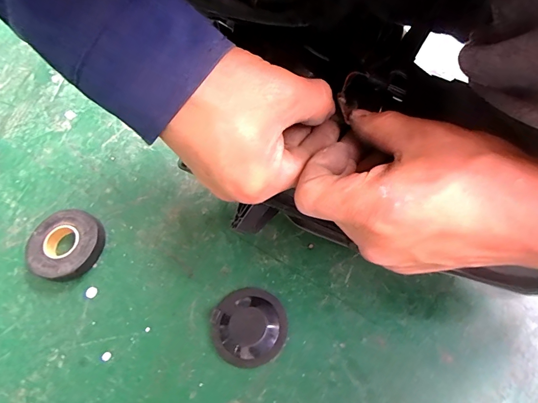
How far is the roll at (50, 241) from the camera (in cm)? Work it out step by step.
Opposite edges: (26, 245), (104, 244)
Actual span ≈ 9.7 cm
Span in pixels = sqrt((104 - 26)^2 + (245 - 244)^2) = 78 px
Focal length ≈ 370 px
Depth = focal length * actual span / span in pixels = 370 * 9.7 / 78 = 46.0 cm
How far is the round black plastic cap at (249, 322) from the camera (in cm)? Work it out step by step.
Opposite edges: (249, 287), (249, 368)
Actual span ≈ 8.9 cm
Span in pixels = 368 - 287 = 81 px
Depth = focal length * actual span / span in pixels = 370 * 8.9 / 81 = 40.7 cm
